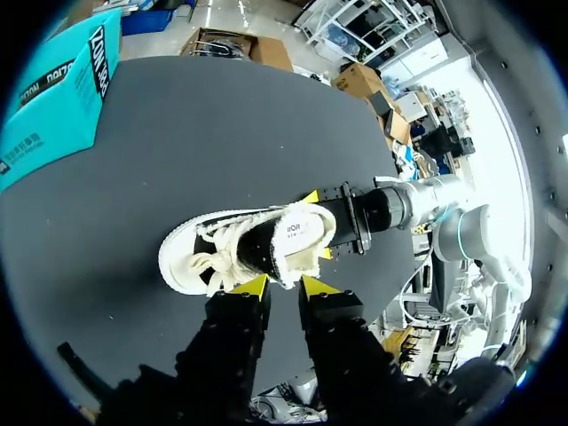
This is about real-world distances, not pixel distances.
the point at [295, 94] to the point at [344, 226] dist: 32.7cm.
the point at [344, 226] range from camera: 32.2cm.
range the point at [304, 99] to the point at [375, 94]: 115.3cm.
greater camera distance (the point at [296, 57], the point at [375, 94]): The point at [296, 57].
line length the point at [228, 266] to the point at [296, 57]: 245.6cm.
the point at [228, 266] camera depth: 17.8cm.
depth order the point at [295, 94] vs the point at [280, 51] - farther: The point at [280, 51].
